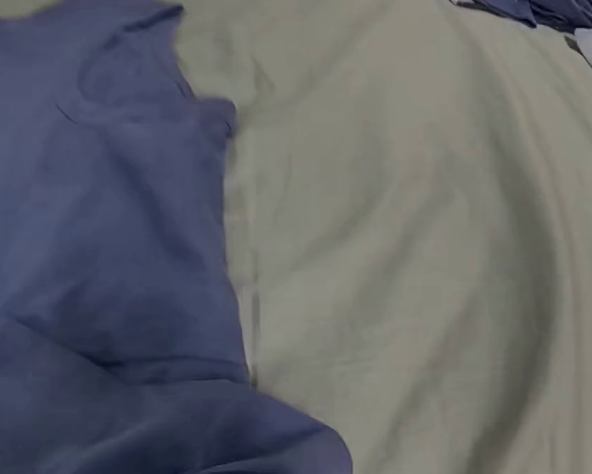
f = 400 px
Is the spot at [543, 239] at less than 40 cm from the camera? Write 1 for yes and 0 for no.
1

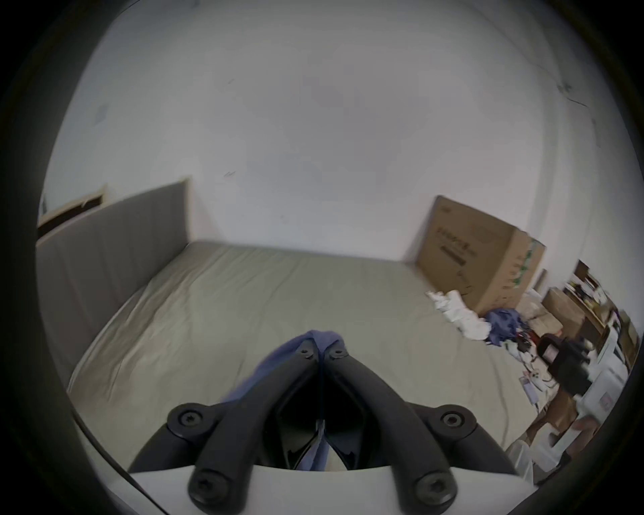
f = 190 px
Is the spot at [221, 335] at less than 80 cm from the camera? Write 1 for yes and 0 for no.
1

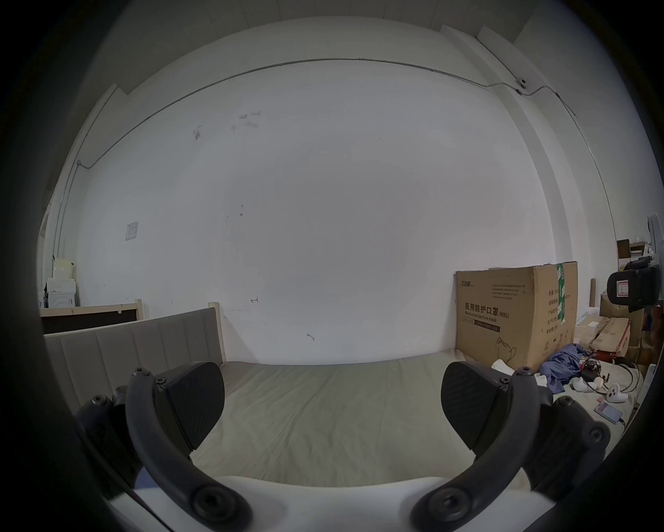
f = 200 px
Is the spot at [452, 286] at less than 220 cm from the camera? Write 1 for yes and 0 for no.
1

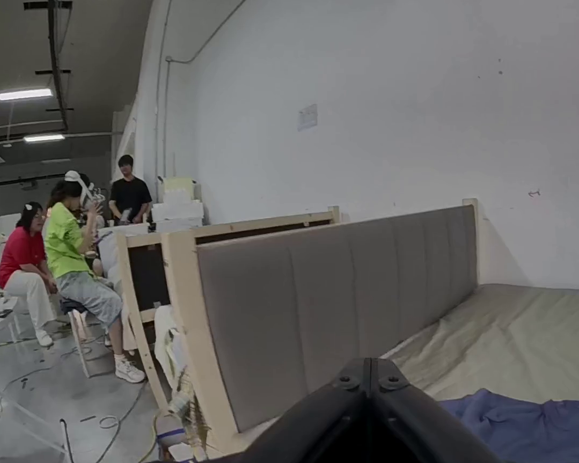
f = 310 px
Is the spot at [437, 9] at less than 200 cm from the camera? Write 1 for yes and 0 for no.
1

